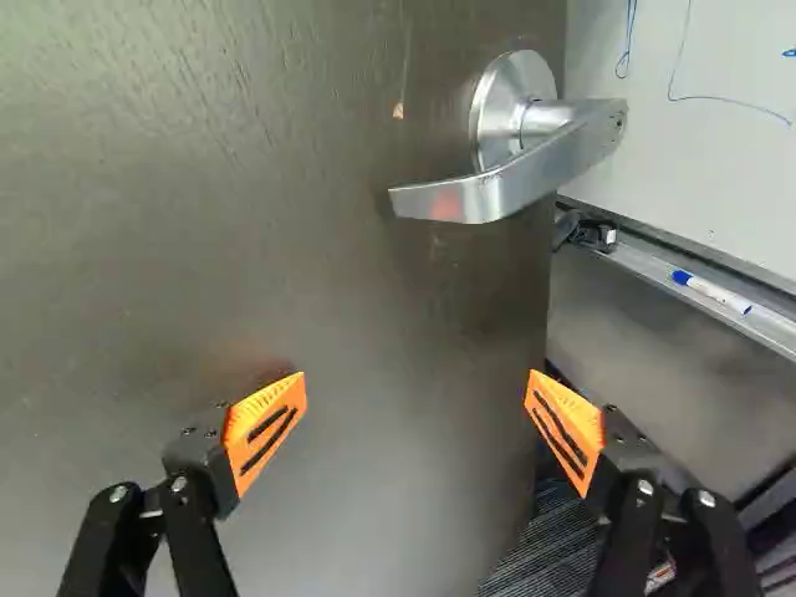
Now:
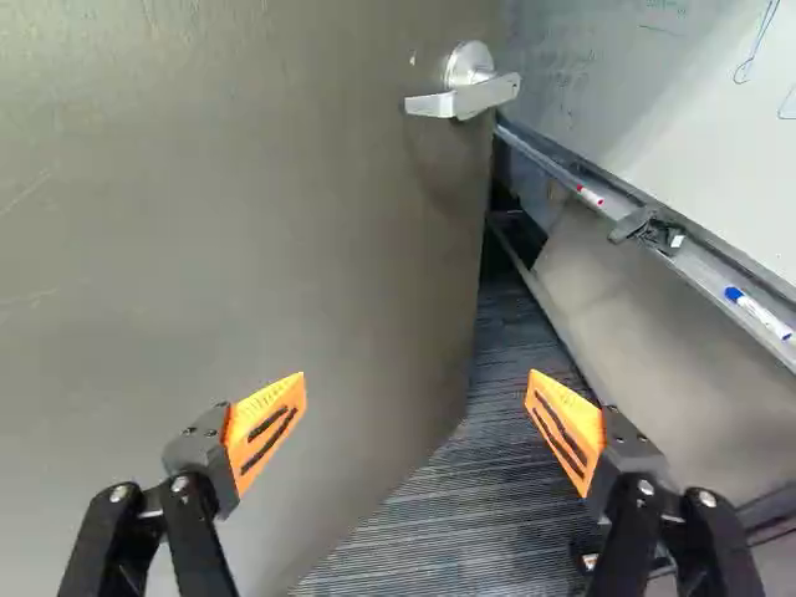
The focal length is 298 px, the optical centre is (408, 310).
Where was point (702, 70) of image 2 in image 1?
[585, 74]
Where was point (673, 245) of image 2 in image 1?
[608, 241]
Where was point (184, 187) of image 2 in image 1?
out of view
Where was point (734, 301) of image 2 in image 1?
[684, 284]
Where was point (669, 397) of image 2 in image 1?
[654, 386]
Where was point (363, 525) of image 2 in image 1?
out of view
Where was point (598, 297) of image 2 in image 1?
[558, 300]
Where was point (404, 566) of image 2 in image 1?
out of view
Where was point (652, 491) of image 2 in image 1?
on the gripper
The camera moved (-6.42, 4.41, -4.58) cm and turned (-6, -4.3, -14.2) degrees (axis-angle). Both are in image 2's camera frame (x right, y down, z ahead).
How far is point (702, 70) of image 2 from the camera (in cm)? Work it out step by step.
Same point in image 1: (585, 74)
Lens distortion: too large to triangulate
Depth by eye ≈ 54.1 cm
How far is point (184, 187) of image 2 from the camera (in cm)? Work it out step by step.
Same point in image 1: out of view, so can't triangulate
Depth by eye ≈ 21.8 cm
